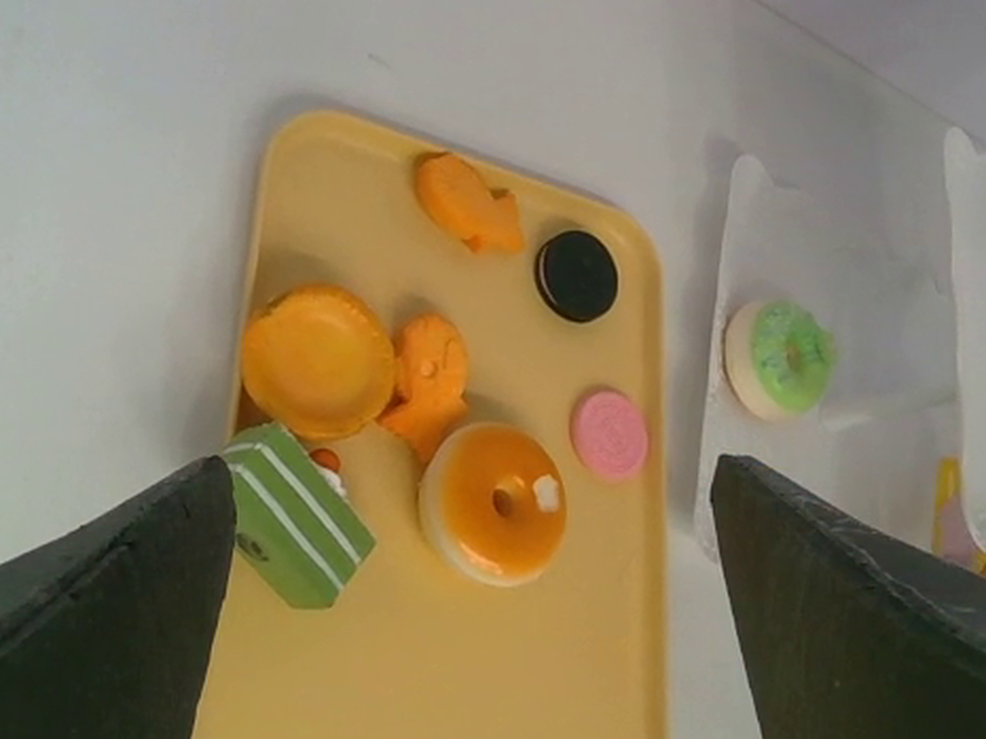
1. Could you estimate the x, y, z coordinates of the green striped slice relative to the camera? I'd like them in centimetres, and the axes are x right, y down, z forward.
(-6.7, 5.3, 32.7)
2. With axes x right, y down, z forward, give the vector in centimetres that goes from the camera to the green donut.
(16.4, -0.7, 50.1)
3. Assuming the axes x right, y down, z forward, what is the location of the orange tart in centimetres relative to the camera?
(-6.5, -0.2, 36.0)
